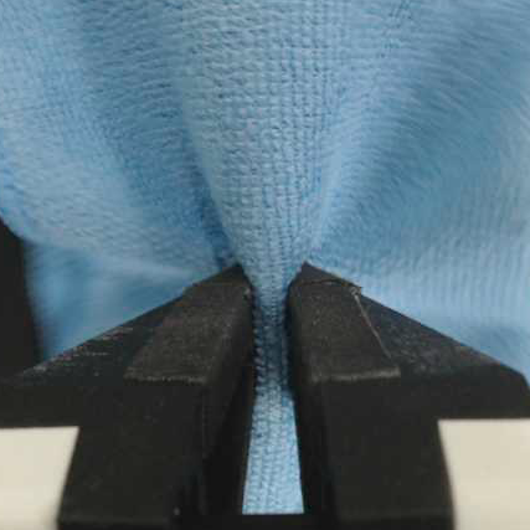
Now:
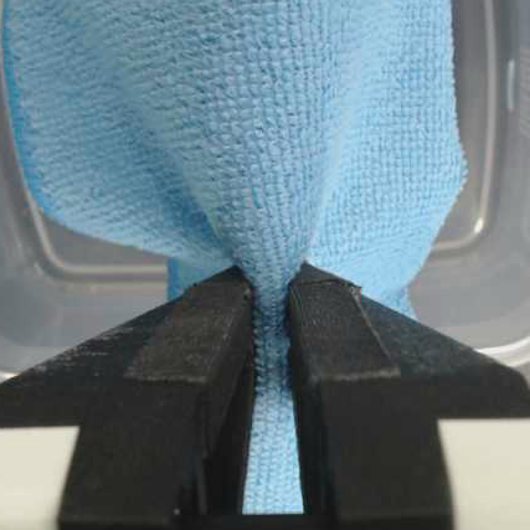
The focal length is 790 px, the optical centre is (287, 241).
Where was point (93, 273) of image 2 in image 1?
out of view
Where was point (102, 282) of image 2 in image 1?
out of view
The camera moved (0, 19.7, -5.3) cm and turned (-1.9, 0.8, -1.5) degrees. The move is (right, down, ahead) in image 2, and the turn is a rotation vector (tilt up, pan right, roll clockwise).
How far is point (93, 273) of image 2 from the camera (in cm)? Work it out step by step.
Match in image 1: out of view, so can't triangulate
Estimated depth ≈ 27.9 cm
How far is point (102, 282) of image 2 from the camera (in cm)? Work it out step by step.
Match in image 1: out of view, so can't triangulate
Estimated depth ≈ 27.9 cm
